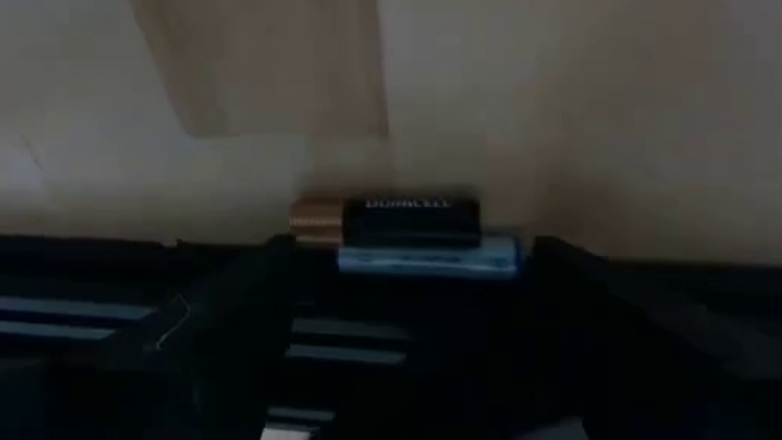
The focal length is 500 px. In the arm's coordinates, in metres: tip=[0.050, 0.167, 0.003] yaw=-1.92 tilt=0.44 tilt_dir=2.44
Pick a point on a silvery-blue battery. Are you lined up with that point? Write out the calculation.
Silvery-blue battery: pixel (491, 262)
Where the gripper would land: (416, 252)
Offset right in the image ~ 0.016 m
Offset up in the image ~ -0.001 m
Image right, in the arm's axes = (cos(yaw), sin(yaw)) = (cos(-1.92), sin(-1.92)) = (-0.342, -0.940)
Image up, in the arm's axes = (-sin(yaw), cos(yaw)) = (0.940, -0.342)
Move = offset right * image right + offset up * image up = 0.016 * (-0.342, -0.940) + (-0.001) * (0.940, -0.342) = (-0.006, -0.015) m
New position = tip + move = (0.050, 0.167) + (-0.006, -0.015) = (0.044, 0.152) m
Distance to move = sqrt((-0.006)**2 + (-0.015)**2) = 0.016 m
Lined up (within 0.02 m)? 0.016 < 0.02, so yes
